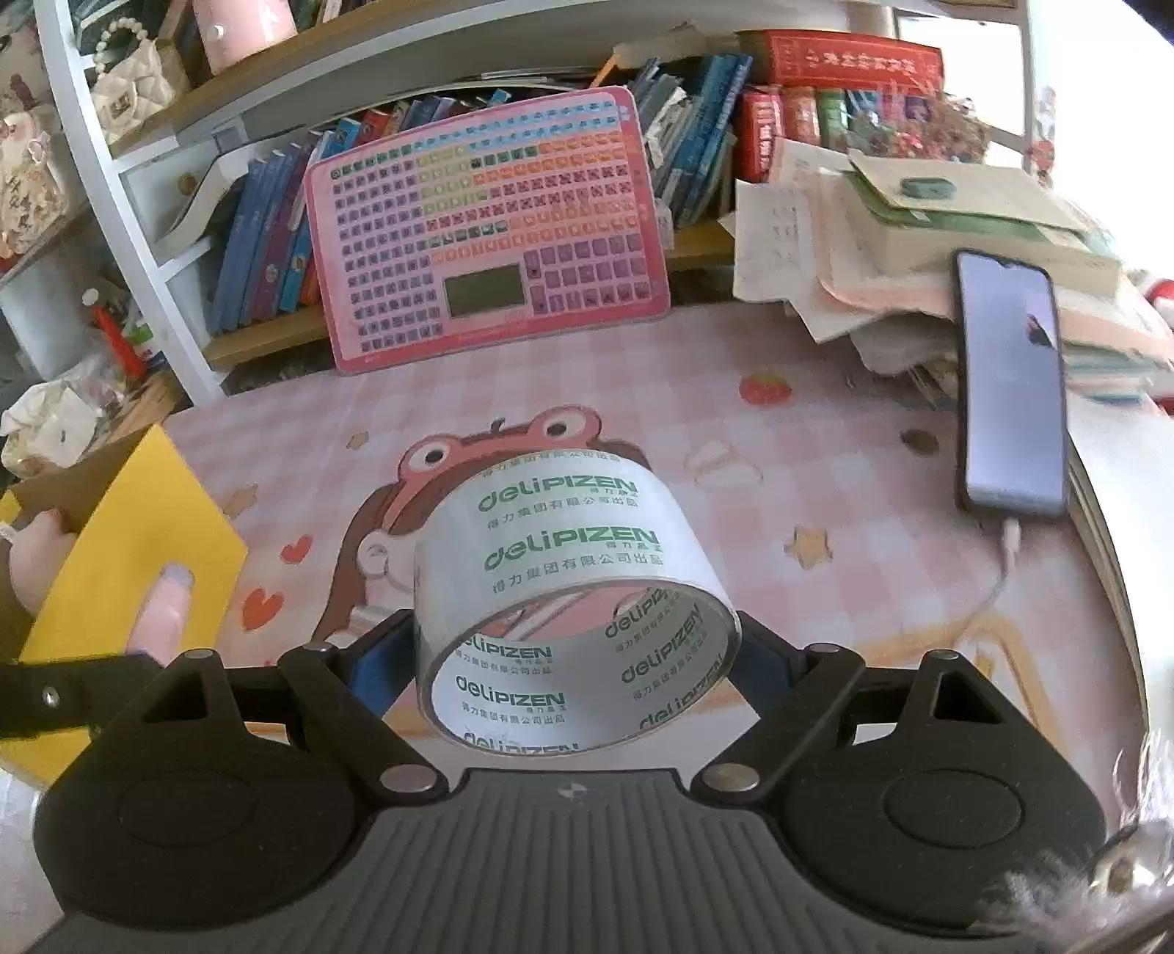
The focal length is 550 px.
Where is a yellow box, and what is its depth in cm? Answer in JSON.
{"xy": [132, 501], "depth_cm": 23.3}
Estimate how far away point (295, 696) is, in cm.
7.8
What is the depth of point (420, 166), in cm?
41.7
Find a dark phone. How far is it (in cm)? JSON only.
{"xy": [1012, 442], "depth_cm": 22.4}
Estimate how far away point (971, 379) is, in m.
0.24
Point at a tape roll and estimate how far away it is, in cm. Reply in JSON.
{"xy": [596, 637], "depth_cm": 14.8}
